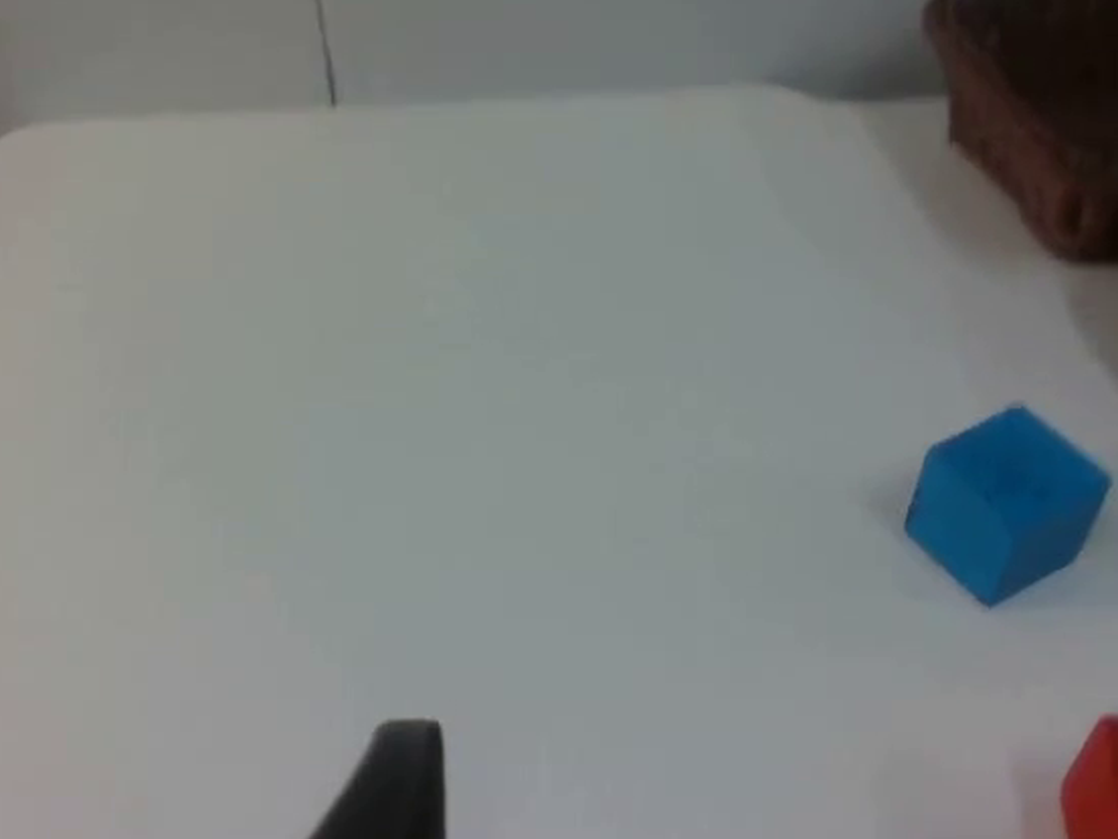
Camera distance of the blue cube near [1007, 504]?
476 mm
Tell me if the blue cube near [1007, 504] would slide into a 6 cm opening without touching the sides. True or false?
False
